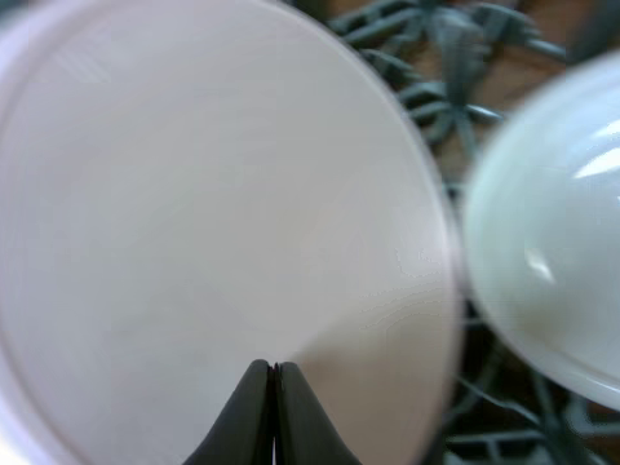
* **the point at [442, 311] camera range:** 15.0 cm.
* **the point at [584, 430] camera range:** 18.8 cm.
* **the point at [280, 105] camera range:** 12.5 cm.
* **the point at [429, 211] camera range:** 15.4 cm.
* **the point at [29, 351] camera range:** 7.9 cm.
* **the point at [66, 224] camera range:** 8.7 cm.
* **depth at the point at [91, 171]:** 9.2 cm.
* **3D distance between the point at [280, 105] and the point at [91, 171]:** 5.8 cm.
